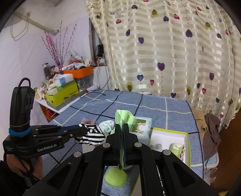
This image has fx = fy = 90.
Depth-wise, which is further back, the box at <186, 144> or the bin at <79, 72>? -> the bin
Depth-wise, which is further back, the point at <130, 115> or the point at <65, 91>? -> the point at <65, 91>
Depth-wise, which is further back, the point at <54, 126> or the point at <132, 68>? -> the point at <132, 68>
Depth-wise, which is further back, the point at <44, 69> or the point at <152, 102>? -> the point at <44, 69>
